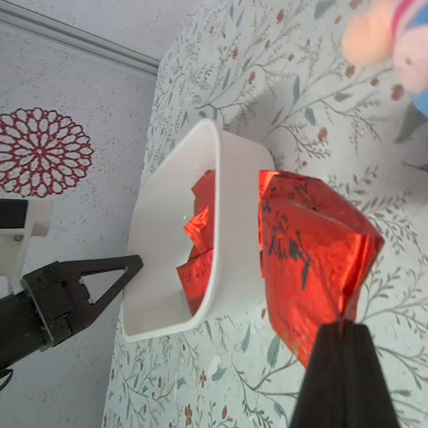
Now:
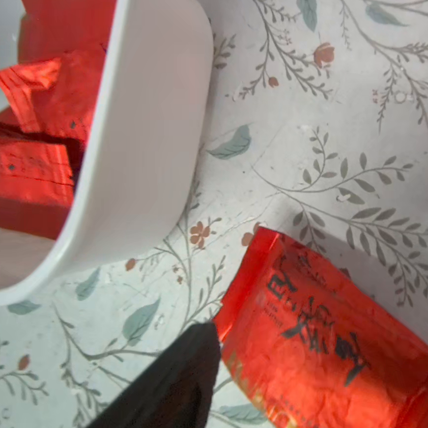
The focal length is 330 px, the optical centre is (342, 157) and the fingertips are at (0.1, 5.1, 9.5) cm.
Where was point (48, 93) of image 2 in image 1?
[206, 227]
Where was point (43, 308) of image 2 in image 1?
[228, 369]
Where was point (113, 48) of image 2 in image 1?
[217, 187]
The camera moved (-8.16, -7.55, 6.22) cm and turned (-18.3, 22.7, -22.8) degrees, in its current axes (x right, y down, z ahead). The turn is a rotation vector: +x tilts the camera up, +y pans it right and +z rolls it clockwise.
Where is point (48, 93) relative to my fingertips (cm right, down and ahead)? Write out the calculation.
Match in image 1: (206, 227)
Lens distortion: small, but non-square pixels can throw off triangulation
Depth by eye: about 18.0 cm
Right of the camera: about -16.1 cm
Down from the camera: about -3.3 cm
Offset = (right, down, depth) - fingertips = (-16.1, -3.3, 18.0) - (0.1, 5.1, 9.5) = (-16.2, -8.4, 8.5) cm
If I closed now, would that point be between the fingertips? no
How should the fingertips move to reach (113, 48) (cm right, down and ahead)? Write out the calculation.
Match in image 1: (217, 187)
Lens distortion: small, but non-square pixels can throw off triangulation
Depth by eye: about 12.2 cm
Right of the camera: about -8.5 cm
Down from the camera: about -3.8 cm
Offset = (right, down, depth) - fingertips = (-8.5, -3.8, 12.2) - (0.1, 5.1, 9.5) = (-8.6, -8.9, 2.7) cm
If I closed now, would that point be between the fingertips? no
